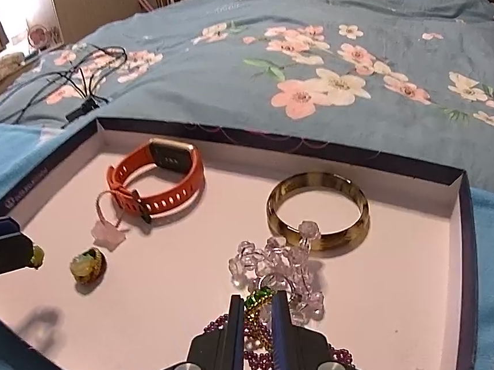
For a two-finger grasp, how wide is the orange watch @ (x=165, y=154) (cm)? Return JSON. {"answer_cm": 6.5}
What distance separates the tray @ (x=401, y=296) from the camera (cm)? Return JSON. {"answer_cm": 16.7}
